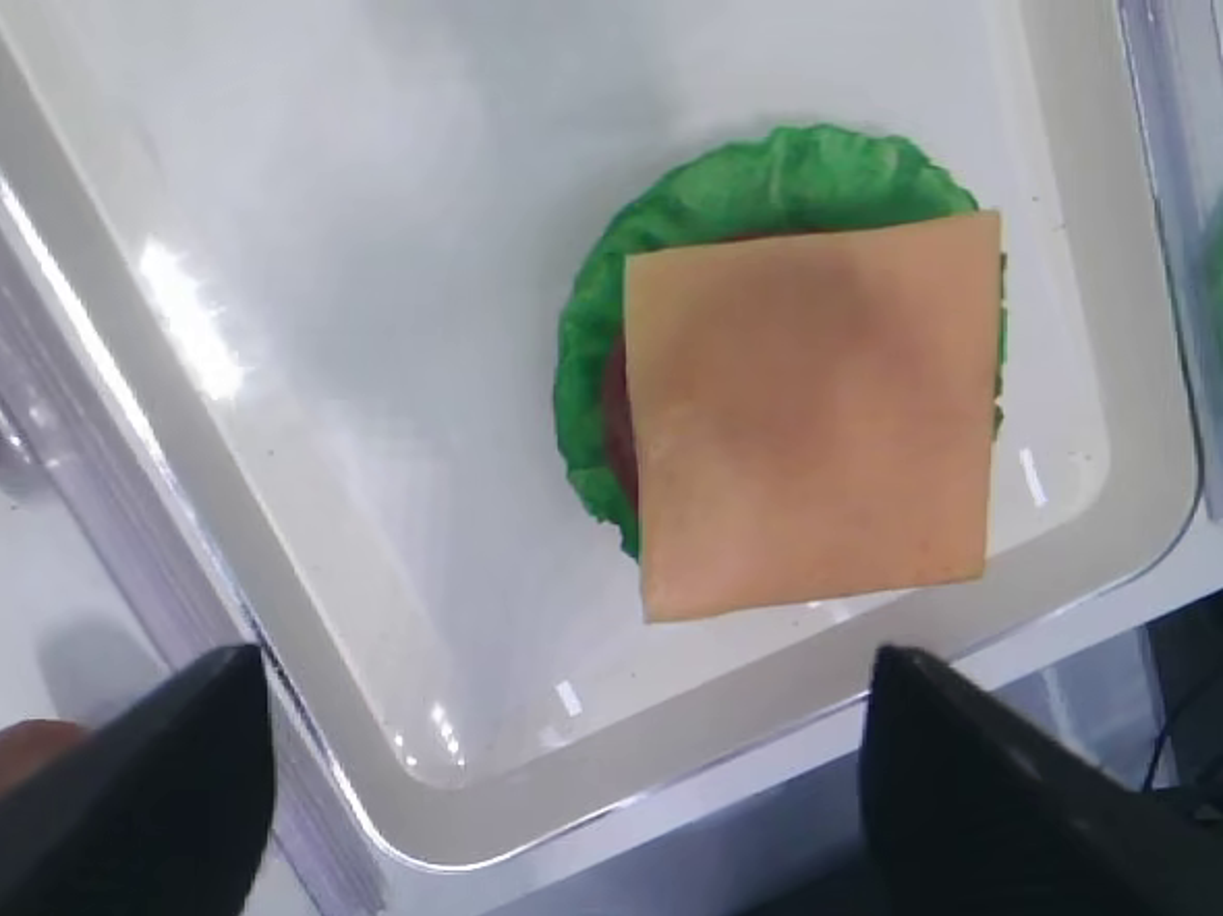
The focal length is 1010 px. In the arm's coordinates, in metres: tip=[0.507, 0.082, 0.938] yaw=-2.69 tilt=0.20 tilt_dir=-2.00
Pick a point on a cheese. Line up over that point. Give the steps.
Cheese: pixel (809, 415)
Going straight down, the gripper lands at: (470, 416)
Gap right in the image ≈ 0.075 m
Gap up in the image ≈ 0.007 m
Image right, in the arm's axes = (cos(yaw), sin(yaw)) = (cos(-2.69), sin(-2.69)) = (-0.900, -0.436)
Image up, in the arm's axes = (-sin(yaw), cos(yaw)) = (0.436, -0.900)
Move = gap right * image right + gap up * image up = 0.075 * (-0.900, -0.436) + 0.007 * (0.436, -0.900) = (-0.064, -0.039) m
Target = tip + move = (0.507, 0.082) + (-0.064, -0.039) = (0.443, 0.043) m
Length of the move = sqrt((-0.064)^2 + (-0.039)^2) = 0.075 m
Lined up before the move (within 0.02 m)? 0.075 >= 0.02, so no
